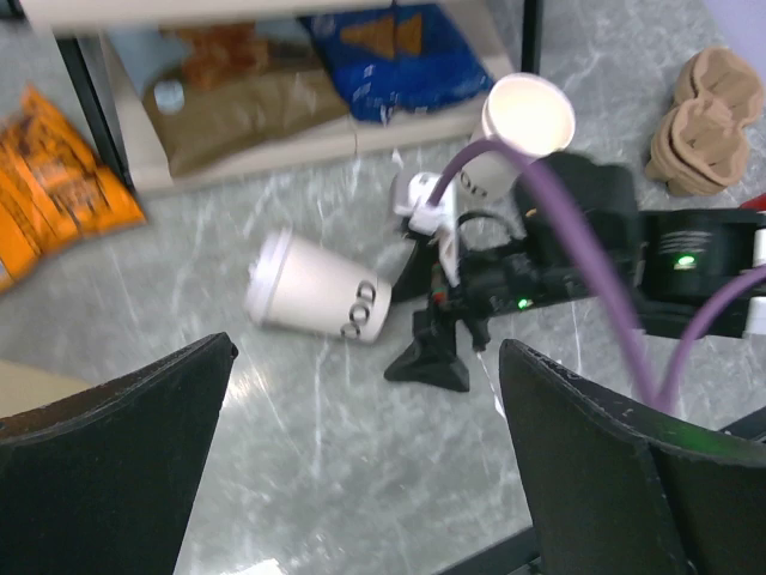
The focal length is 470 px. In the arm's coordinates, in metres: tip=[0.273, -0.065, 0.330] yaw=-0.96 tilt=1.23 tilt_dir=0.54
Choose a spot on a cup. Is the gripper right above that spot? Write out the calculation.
Cup: pixel (304, 288)
Where the gripper would land: (312, 419)
Offset right in the picture ≈ -0.016 m
Offset up in the picture ≈ 0.101 m
Picture right, in the arm's axes = (cos(yaw), sin(yaw)) = (cos(-0.96), sin(-0.96)) = (0.574, -0.819)
Picture up, in the arm's axes = (-sin(yaw), cos(yaw)) = (0.819, 0.574)
Move = offset right × picture right + offset up × picture up = -0.016 × (0.574, -0.819) + 0.101 × (0.819, 0.574) = (0.074, 0.071) m
New position = tip + move = (0.273, -0.065) + (0.074, 0.071) = (0.347, 0.006) m
Length of the move = √(0.074² + 0.071²) = 0.103 m
Lined up (within 0.02 m)? 0.103 ≥ 0.02, so no
